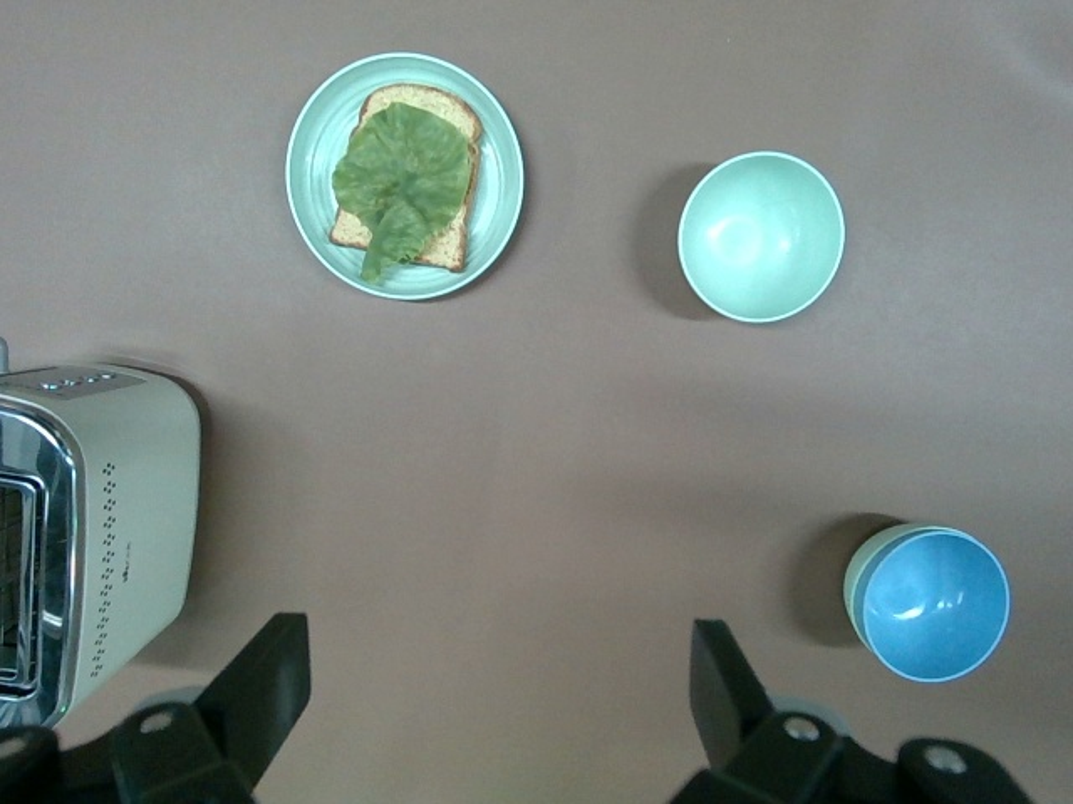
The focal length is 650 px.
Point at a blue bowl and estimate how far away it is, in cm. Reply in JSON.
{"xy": [926, 587], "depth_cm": 60.7}
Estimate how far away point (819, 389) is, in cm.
59.7
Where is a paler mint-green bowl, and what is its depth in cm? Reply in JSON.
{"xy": [761, 230], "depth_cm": 56.2}
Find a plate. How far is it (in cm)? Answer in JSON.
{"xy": [326, 124], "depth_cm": 54.4}
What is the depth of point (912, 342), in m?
0.590
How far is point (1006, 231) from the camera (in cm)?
57.5
